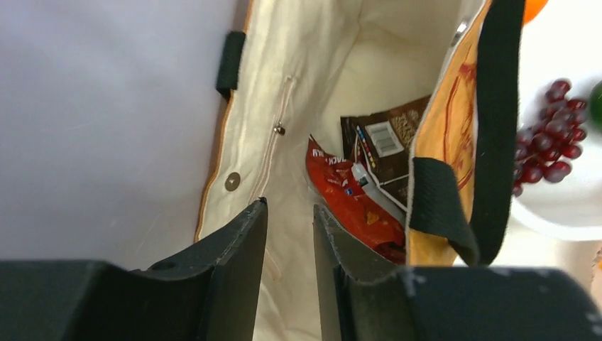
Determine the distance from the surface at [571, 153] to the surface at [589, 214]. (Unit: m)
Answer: Close to 0.078 m.
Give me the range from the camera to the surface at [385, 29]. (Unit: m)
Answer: Around 0.414 m.
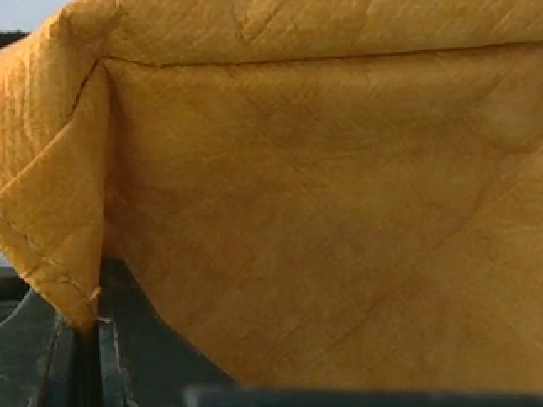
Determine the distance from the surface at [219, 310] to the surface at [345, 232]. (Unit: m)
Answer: Close to 0.031 m.
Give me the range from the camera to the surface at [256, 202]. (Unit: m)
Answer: Around 0.152 m.
